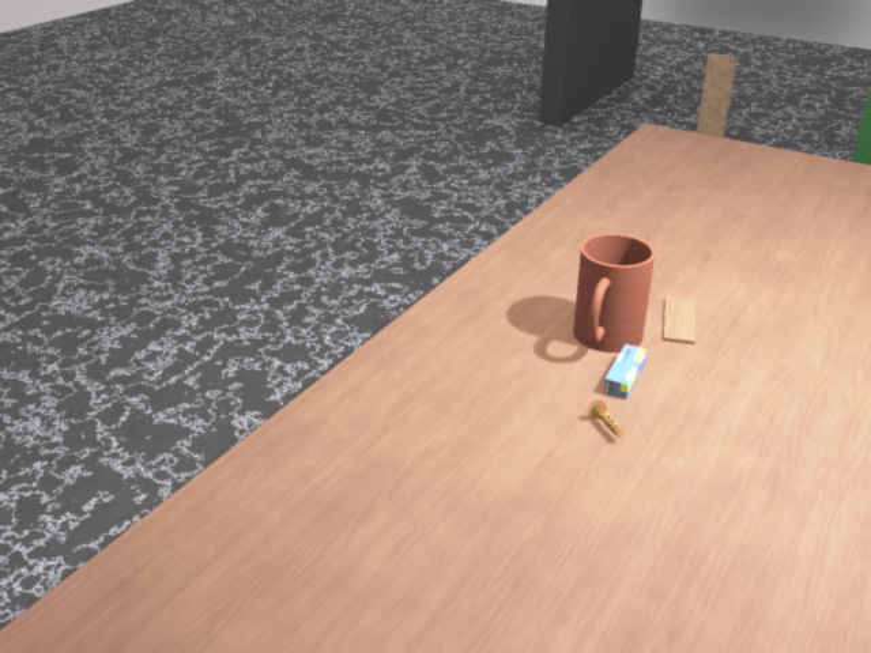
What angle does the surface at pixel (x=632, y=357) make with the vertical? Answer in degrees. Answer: 89 deg.
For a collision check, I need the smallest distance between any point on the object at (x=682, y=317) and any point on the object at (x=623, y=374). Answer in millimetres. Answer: 53 millimetres.
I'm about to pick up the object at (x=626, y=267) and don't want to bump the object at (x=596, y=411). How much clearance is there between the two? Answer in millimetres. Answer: 82 millimetres.
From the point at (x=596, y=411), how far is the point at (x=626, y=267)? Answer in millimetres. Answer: 152 millimetres.
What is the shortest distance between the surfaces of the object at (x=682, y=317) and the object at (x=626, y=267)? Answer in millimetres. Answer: 21 millimetres.
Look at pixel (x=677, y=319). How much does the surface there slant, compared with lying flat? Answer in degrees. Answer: 0 deg.
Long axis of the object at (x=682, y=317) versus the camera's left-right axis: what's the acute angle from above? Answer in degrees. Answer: 77 deg.
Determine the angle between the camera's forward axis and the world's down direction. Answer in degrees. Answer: 58 deg.
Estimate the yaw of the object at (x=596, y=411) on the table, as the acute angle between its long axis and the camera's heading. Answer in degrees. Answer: 22 deg.
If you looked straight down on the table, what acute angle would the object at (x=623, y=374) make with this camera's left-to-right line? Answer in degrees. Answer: 63 deg.
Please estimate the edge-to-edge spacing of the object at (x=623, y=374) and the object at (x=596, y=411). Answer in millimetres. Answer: 31 millimetres.
